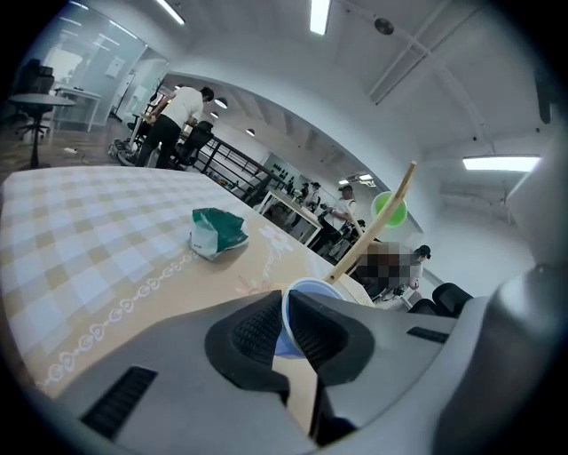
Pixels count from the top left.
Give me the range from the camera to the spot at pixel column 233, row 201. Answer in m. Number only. 0.641
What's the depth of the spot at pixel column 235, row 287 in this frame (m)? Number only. 0.242
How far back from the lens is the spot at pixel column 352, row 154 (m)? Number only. 2.281
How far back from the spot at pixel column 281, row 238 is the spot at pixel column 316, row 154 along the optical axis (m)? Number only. 3.662
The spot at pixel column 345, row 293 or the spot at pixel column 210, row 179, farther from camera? spot at pixel column 210, row 179
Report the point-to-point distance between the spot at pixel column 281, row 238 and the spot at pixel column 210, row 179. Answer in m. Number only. 0.522
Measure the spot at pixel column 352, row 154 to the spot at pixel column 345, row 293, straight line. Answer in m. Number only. 2.720
